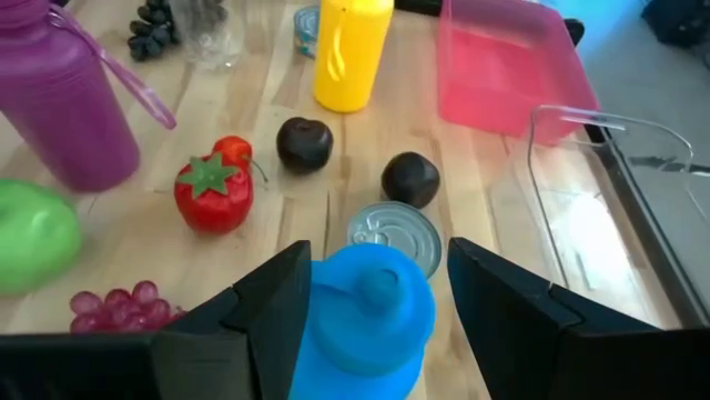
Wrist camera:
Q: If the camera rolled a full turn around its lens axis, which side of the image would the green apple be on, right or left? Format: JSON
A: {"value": "left"}
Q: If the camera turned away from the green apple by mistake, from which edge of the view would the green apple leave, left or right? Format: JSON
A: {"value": "left"}
